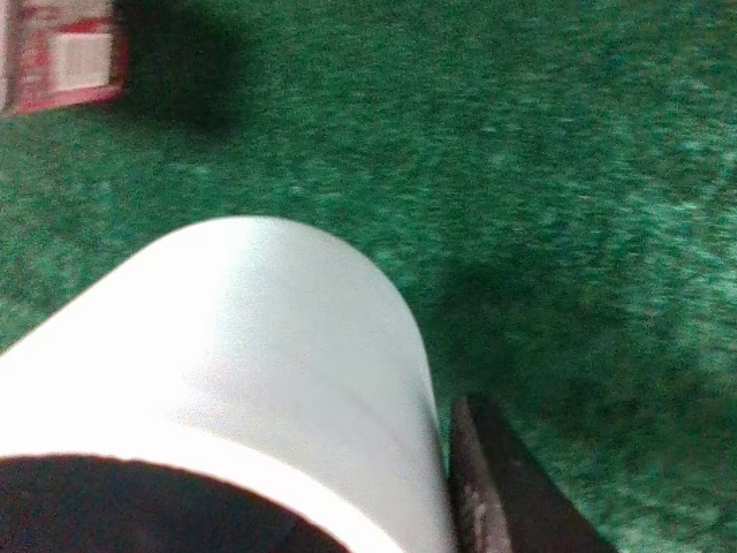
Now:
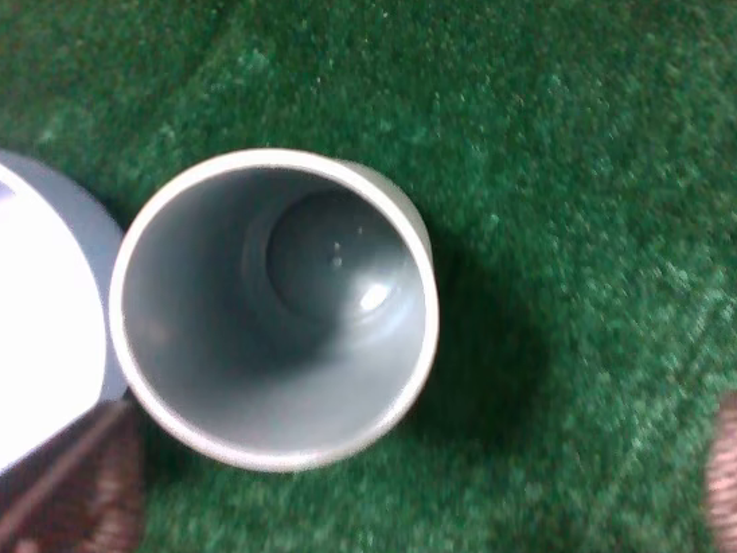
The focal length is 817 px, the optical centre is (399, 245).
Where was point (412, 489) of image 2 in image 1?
out of view
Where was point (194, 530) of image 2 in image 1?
out of view
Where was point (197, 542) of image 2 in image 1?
out of view
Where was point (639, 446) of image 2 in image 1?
out of view
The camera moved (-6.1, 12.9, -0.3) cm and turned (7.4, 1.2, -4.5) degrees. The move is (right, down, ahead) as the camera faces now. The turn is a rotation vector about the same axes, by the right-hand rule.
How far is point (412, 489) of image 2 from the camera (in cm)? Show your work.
Match in image 1: out of view, so can't triangulate
Estimated depth ≈ 29.2 cm
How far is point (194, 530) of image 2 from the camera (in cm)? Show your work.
Match in image 1: out of view, so can't triangulate
Estimated depth ≈ 29.6 cm
